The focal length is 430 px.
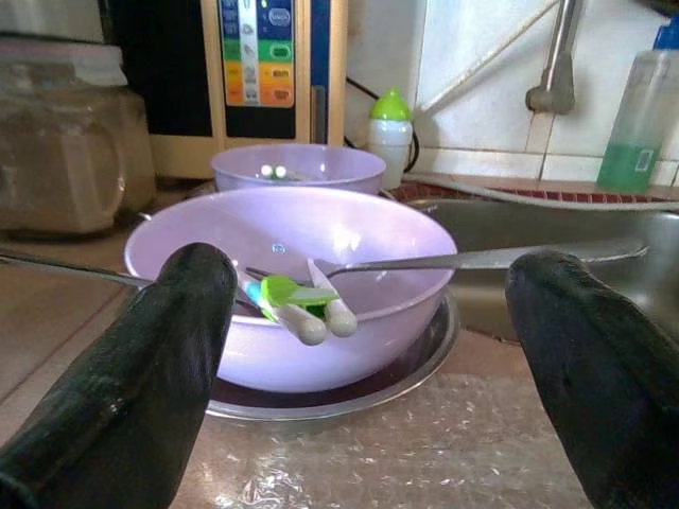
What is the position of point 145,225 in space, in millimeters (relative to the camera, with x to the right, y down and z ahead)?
(-95, -14, 206)

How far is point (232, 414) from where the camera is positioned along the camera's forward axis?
0.509 ft

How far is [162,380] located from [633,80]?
25.92 inches

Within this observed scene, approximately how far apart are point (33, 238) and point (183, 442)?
359mm

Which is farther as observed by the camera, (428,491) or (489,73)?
(489,73)

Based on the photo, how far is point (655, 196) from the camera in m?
0.565

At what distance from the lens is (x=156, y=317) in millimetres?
68

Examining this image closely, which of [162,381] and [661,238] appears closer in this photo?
[162,381]

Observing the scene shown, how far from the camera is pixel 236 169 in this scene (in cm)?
36.9

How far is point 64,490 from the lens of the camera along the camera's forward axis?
0.048m

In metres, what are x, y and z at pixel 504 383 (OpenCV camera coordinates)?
(0.081, 0.065, 0.213)

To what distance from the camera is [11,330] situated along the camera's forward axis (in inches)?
9.45

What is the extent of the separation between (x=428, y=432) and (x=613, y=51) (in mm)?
594

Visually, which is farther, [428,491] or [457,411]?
[457,411]

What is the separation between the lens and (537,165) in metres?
0.613

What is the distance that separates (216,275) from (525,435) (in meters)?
0.158

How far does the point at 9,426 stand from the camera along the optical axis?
0.181 m
